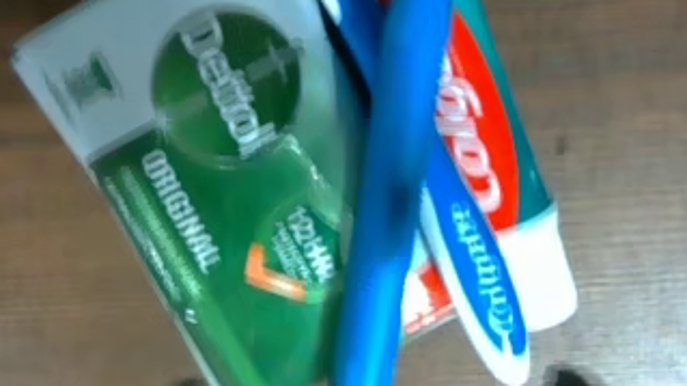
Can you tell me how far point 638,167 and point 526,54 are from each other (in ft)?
0.120

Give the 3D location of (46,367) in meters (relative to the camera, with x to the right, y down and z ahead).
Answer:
(-0.074, 0.043, 0.176)

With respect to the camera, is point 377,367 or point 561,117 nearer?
point 377,367

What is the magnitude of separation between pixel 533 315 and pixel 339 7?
0.238ft

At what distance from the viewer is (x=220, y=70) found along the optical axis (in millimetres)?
123

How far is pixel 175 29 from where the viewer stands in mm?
123

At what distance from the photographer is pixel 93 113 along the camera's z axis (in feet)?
0.412

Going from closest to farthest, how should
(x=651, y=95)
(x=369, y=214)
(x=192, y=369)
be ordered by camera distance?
(x=369, y=214), (x=651, y=95), (x=192, y=369)

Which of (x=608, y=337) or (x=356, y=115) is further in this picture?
(x=608, y=337)

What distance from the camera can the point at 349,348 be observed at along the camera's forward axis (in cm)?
13.0

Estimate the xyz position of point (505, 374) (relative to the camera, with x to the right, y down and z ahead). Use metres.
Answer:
(0.032, 0.036, 0.140)

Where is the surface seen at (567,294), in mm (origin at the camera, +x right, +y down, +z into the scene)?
(46, 21, 145)

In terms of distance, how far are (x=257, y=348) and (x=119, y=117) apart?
5.0 cm

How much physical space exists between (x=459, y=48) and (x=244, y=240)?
5.4cm

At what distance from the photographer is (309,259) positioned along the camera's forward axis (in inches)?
5.15

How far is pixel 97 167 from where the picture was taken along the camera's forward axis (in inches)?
5.03

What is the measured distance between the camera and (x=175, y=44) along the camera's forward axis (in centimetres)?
12.3

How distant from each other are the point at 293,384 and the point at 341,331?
0.055 ft

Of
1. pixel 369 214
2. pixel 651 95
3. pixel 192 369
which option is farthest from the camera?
pixel 192 369

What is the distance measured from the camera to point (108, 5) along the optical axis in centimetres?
12.3

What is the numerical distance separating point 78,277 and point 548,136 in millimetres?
115

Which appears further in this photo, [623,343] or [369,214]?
[623,343]

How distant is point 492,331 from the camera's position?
5.34 inches
